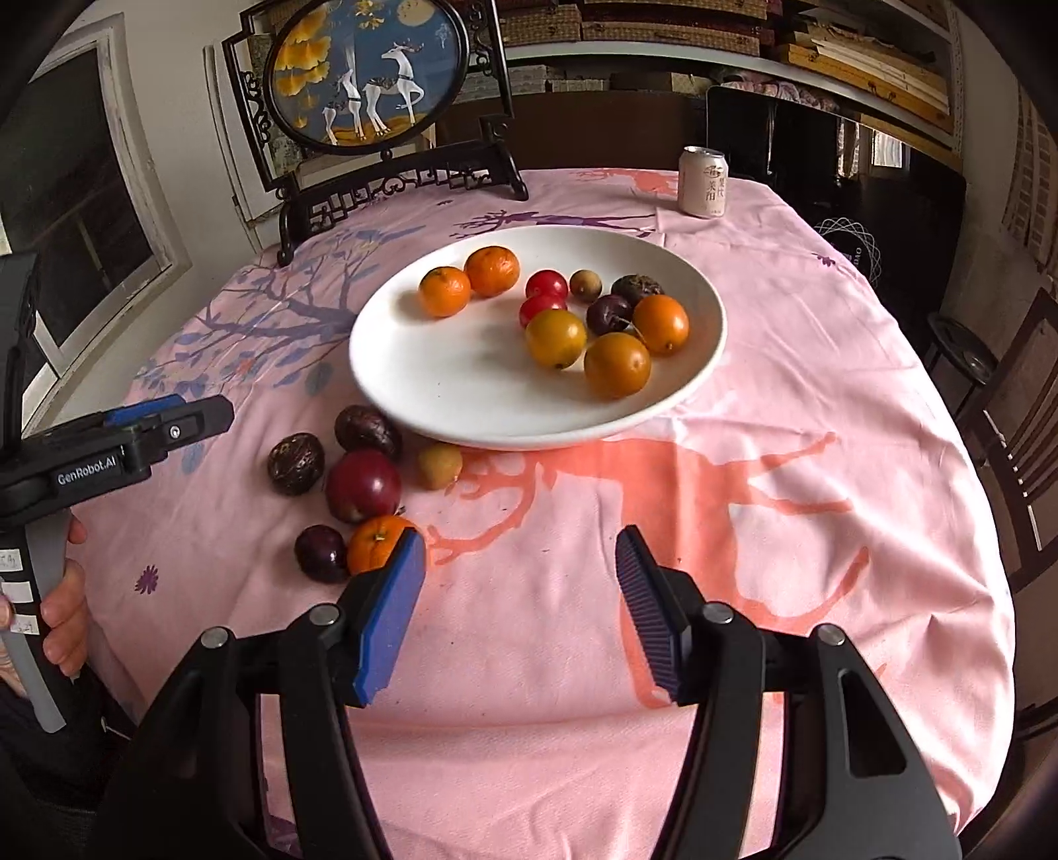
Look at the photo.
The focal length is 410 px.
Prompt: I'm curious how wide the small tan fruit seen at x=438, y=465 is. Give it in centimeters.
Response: Around 2.3cm

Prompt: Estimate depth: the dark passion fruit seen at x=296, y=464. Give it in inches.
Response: Around 8.1in

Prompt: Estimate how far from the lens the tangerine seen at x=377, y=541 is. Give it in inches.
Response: Around 6.3in

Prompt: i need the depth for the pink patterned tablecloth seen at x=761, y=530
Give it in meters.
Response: Around 0.167m

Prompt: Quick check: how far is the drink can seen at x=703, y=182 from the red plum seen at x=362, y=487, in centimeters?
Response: Around 49.3cm

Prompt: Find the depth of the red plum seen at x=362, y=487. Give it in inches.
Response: Around 7.0in

